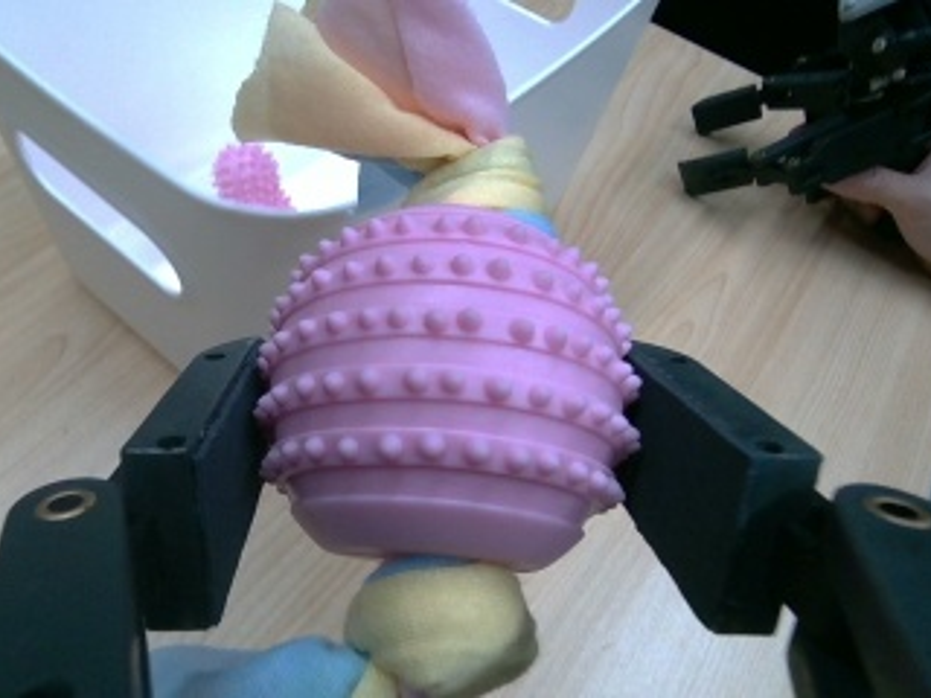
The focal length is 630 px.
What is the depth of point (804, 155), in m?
0.35
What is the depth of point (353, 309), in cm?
7.0
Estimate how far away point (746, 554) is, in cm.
6.6
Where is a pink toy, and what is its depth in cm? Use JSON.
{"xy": [455, 382], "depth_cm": 6.3}
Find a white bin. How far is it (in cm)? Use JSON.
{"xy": [106, 79], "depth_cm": 27.7}
